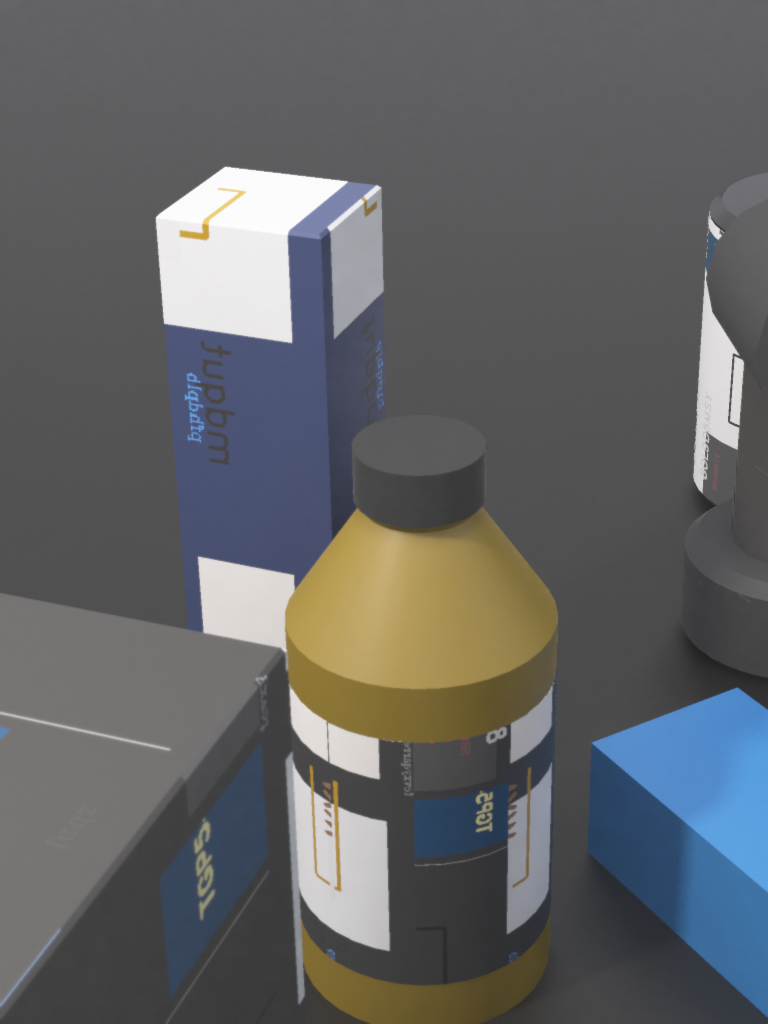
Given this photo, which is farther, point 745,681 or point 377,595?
point 745,681

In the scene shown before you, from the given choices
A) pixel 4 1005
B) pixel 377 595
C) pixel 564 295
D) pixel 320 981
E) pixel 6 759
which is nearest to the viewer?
pixel 4 1005

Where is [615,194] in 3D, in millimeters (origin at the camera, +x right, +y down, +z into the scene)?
(116, -159, 1002)

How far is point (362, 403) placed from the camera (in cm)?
49.5

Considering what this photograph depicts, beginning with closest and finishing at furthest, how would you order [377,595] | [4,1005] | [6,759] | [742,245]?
[4,1005]
[6,759]
[377,595]
[742,245]

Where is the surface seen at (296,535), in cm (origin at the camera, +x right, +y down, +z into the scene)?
(-2.2, 0.6, 49.5)

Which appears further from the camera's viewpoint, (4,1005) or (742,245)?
(742,245)

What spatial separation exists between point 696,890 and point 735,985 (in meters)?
0.025

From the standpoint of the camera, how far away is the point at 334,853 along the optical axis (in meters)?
0.473

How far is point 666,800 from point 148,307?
44.9 cm

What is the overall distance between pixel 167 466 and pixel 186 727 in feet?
1.482

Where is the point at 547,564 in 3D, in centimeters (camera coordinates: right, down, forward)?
(5.6, 1.8, 68.5)

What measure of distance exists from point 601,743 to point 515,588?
0.093m

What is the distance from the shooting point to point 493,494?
72.9 cm

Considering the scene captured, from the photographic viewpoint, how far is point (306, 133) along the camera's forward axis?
3.596 ft

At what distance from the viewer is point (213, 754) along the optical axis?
0.306m

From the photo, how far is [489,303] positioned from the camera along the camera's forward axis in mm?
884

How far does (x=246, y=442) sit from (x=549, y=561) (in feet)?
0.725

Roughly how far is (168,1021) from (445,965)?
0.183 metres

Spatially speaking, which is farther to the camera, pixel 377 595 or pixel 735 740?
pixel 735 740

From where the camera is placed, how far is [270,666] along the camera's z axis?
0.323 metres

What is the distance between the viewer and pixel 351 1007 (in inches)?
19.42

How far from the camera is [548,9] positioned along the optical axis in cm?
131.0
